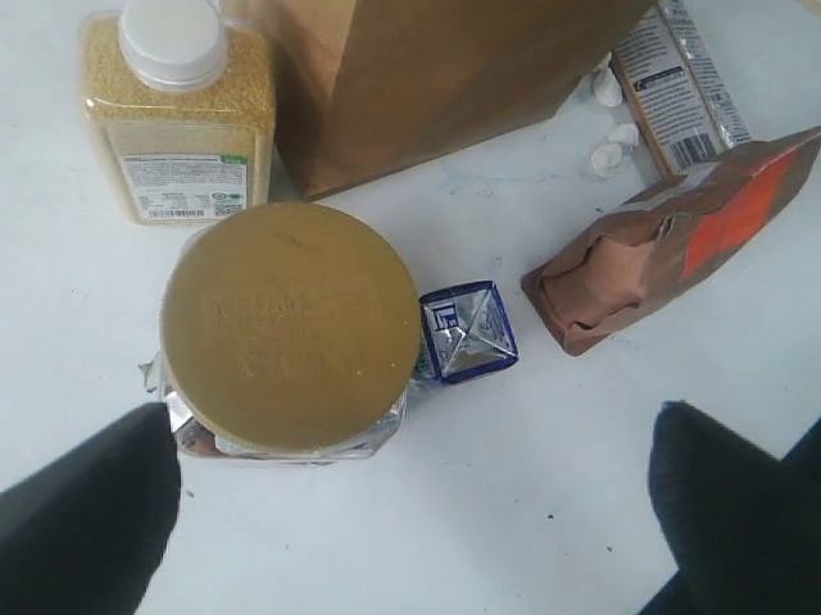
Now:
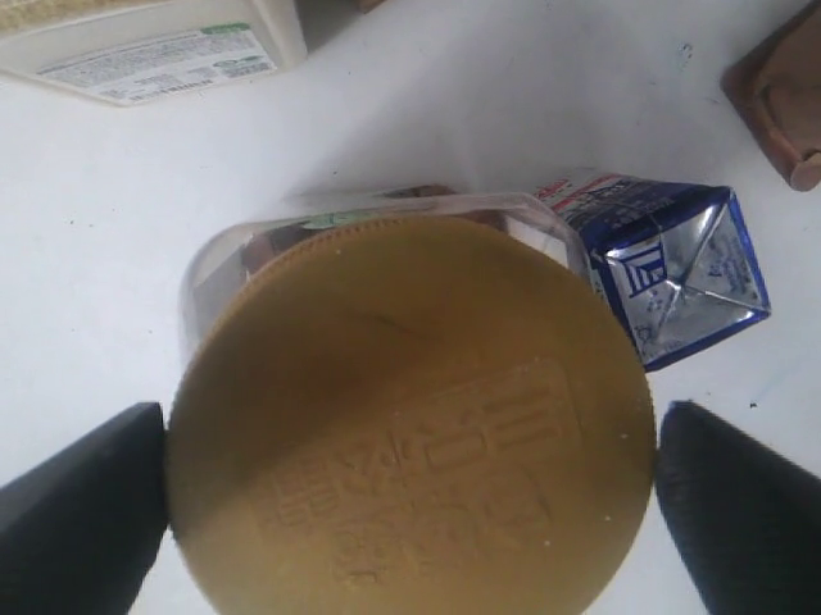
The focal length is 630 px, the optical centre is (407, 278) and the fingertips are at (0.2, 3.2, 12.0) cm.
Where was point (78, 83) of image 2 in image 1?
[135, 180]
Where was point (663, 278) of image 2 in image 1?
[455, 326]
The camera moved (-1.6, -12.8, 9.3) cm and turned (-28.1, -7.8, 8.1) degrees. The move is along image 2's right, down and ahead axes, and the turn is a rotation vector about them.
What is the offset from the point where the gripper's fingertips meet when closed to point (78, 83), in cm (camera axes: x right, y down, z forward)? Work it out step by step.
Same point in image 1: (135, 180)
Lens distortion: small
With the camera's turn undone = (135, 180) rotated by (28.1, 7.8, -8.1) degrees = (152, -133)
Shift in y = -133 - 83 = -216 px
Pixels from centre = -133 - 278 = -411 px
Depth = (focal length × move down - pixels from centre × move ahead) / shift = (630 × (-12.8) - (-411) × 9.3) / (-216) = (-8064 - (-3822.3)) / (-216) = -4241.7 / (-216) = 19.6 cm
Right of the camera ≈ -10.1 cm
Down from the camera ≈ -6.0 cm
From the fingertips = (right, down, depth) - fingertips = (-10.1, -6.0, 19.6) - (0.2, 3.2, 12.0) = (-10.3, -9.2, 7.6) cm
Between the fingers? no
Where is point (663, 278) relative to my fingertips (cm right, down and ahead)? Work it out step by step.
Same point in image 1: (455, 326)
Lens distortion: small
With the camera's turn undone = (455, 326) rotated by (28.1, 7.8, -8.1) degrees = (536, -16)
Shift in y = -16 - 278 = -294 px
Pixels from centre = -16 - 278 = -294 px
Depth = (focal length × move down - pixels from centre × move ahead) / shift = (630 × (-12.8) - (-294) × 9.3) / (-294) = (-8064 - (-2734.2)) / (-294) = -5329.8 / (-294) = 18.1 cm
Right of the camera = (x - centre x) × depth / focal length = (663 - 407) × 18.1 / 630 = 7.4 cm
Down from the camera = (y - centre y) × depth / focal length = (278 - 278) × 18.1 / 630 = 0.0 cm
From the fingertips = (right, down, depth) - fingertips = (7.4, 0.0, 18.1) - (0.2, 3.2, 12.0) = (7.2, -3.2, 6.1) cm
Between the fingers? no
